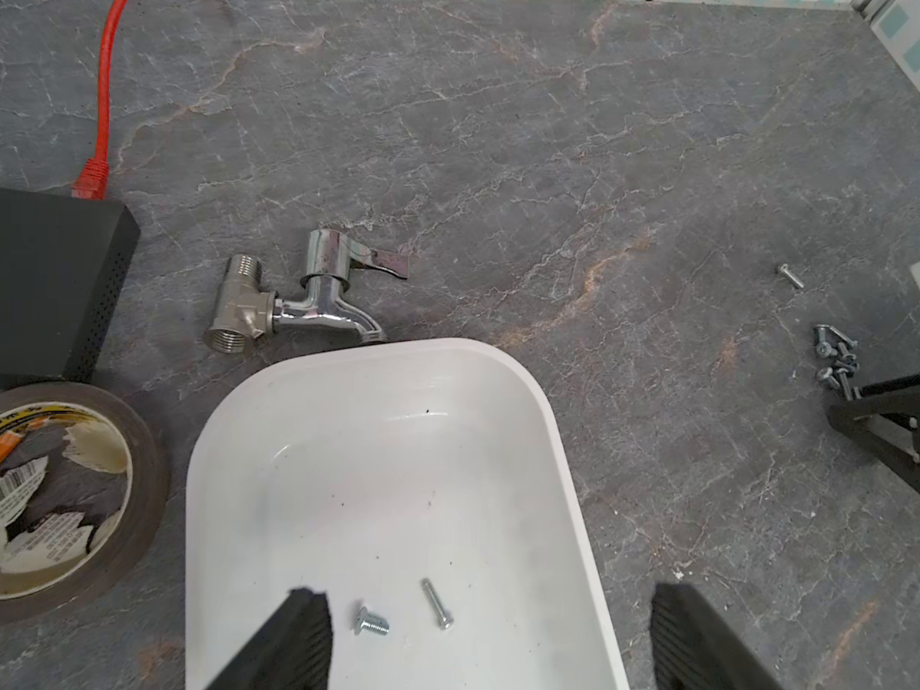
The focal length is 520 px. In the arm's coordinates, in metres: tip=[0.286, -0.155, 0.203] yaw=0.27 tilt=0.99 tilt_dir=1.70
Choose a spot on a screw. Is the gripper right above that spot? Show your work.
Screw: pixel (366, 621)
Spot straight below the gripper: (403, 627)
Error right in the picture ≈ -0.018 m
Error up in the picture ≈ 0.002 m
Picture right, in the arm's axes = (cos(yaw), sin(yaw)) = (cos(0.27), sin(0.27)) = (0.964, 0.267)
Picture up, in the arm's axes = (-sin(yaw), cos(yaw)) = (-0.267, 0.964)
Move = error right × picture right + error up × picture up = -0.018 × (0.964, 0.267) + 0.002 × (-0.267, 0.964) = (-0.018, -0.003) m
Goal = tip + move = (0.286, -0.155) + (-0.018, -0.003) = (0.268, -0.158) m
Distance to move = √((-0.018)² + (-0.003)²) = 0.018 m
Lined up (within 0.02 m)? 0.018 < 0.02, so yes
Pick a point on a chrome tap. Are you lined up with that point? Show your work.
Chrome tap: pixel (254, 311)
Spot straight below the gripper: (403, 627)
Error right in the picture ≈ -0.096 m
Error up in the picture ≈ 0.145 m
Picture right, in the arm's axes = (cos(yaw), sin(yaw)) = (cos(0.27), sin(0.27)) = (0.964, 0.267)
Picture up, in the arm's axes = (-sin(yaw), cos(yaw)) = (-0.267, 0.964)
Move = error right × picture right + error up × picture up = -0.096 × (0.964, 0.267) + 0.145 × (-0.267, 0.964) = (-0.131, 0.114) m
Goal = tip + move = (0.286, -0.155) + (-0.131, 0.114) = (0.155, -0.041) m
Distance to move = √((-0.131)² + 0.114²) = 0.174 m
Lined up (within 0.02 m)? 0.174 ≥ 0.02, so no
